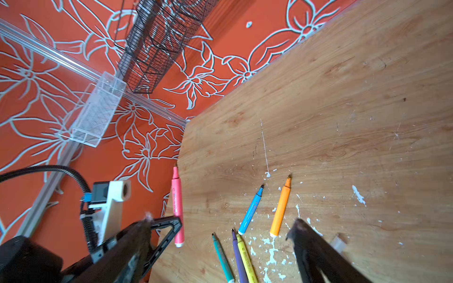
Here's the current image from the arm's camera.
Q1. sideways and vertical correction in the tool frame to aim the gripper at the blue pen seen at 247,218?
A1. 67mm right / 250mm down

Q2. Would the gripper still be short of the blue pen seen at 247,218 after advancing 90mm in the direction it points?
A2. yes

